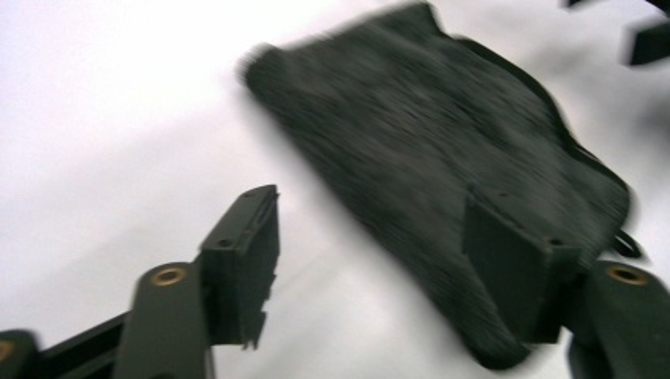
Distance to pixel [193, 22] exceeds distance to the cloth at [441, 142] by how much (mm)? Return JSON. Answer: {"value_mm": 37}
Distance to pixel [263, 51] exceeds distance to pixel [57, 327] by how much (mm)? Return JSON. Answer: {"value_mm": 70}
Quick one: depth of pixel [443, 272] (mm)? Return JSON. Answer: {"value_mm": 160}
